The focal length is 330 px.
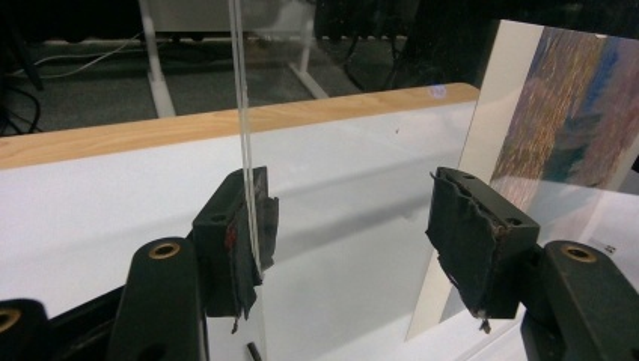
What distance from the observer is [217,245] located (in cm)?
7.2

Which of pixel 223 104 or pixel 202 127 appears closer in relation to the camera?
pixel 202 127

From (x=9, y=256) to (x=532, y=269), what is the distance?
0.949 ft

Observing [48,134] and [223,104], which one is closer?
[48,134]

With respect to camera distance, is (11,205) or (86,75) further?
(86,75)

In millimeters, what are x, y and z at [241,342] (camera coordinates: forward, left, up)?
(197, 47, -98)

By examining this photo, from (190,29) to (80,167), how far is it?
1.547 m

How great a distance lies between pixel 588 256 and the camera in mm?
66

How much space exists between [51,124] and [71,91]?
0.267m

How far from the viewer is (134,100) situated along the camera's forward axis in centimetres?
150.0

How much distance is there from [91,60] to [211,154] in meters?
1.832

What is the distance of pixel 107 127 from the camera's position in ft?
1.145

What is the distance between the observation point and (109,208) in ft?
0.834

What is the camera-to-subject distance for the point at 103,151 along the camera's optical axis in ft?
1.045

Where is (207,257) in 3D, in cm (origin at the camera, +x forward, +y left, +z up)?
(7.3, 2.5, -1.7)

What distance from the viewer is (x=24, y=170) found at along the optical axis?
267 mm

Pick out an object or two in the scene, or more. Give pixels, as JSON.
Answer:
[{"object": "clear panel", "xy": [243, 113]}]

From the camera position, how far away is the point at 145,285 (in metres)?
0.058
